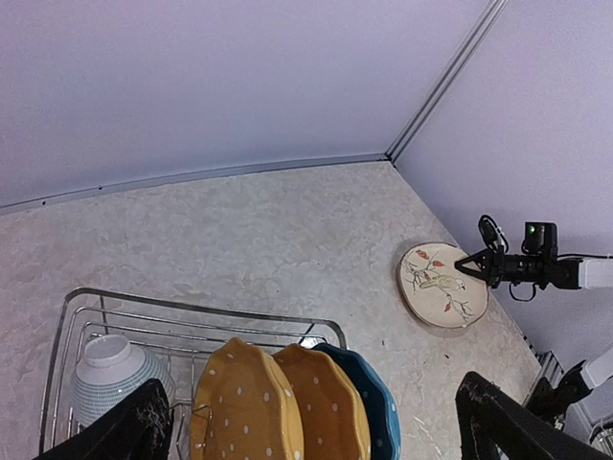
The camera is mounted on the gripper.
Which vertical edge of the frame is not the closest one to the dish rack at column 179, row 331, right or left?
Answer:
Right.
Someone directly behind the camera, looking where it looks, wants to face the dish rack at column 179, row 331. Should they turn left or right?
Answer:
Left.
